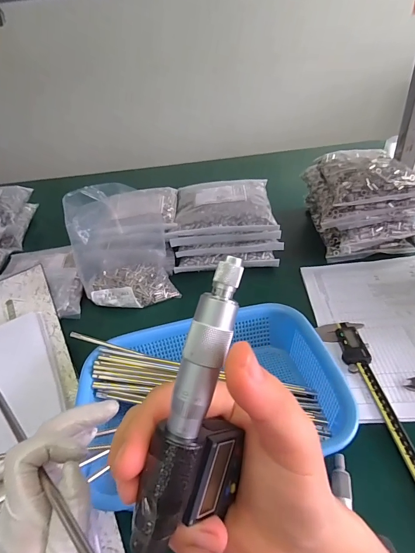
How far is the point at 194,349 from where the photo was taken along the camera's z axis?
140 millimetres

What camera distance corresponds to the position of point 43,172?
171.7 centimetres

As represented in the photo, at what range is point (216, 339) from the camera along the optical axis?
143 mm

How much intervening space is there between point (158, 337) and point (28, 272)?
1.032 ft

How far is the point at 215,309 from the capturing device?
14.3 centimetres

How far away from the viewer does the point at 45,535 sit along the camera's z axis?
195 mm

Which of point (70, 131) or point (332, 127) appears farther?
point (70, 131)

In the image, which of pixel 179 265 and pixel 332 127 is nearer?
pixel 179 265

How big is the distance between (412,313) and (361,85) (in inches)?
33.67

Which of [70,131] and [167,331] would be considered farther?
[70,131]

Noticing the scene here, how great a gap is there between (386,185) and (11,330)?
62.6cm

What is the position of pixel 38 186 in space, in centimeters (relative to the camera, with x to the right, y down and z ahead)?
(-52.7, -28.1, 107.3)

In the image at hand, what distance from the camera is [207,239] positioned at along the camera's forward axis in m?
0.628

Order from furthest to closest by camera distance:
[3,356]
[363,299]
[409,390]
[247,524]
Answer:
1. [363,299]
2. [3,356]
3. [409,390]
4. [247,524]

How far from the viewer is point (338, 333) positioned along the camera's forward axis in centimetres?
49.3

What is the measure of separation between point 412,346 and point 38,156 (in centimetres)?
176.2

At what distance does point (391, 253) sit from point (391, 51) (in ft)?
2.380

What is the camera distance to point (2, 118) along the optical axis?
5.113 ft

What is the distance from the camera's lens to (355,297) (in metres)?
0.559

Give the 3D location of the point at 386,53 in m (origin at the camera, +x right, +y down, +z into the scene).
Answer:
(0.514, -0.640, 0.989)

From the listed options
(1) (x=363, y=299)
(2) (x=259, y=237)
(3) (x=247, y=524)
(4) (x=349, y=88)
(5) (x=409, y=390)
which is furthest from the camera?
(4) (x=349, y=88)

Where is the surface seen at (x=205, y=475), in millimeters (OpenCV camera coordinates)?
(-1, 86, 149)

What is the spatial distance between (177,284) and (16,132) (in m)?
1.460
